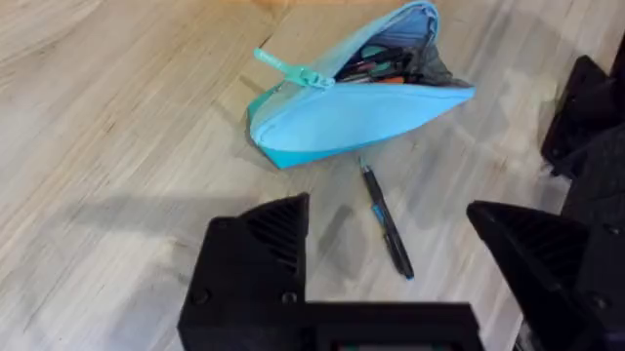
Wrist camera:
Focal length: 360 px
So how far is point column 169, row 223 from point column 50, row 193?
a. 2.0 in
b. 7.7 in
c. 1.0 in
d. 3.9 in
d.
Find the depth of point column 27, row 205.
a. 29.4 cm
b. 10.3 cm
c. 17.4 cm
a.
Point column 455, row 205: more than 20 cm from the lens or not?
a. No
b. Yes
b.
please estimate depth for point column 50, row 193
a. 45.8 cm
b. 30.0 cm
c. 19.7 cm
b.
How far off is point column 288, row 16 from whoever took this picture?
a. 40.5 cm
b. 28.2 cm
a.
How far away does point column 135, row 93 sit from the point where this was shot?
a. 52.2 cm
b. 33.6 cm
b.
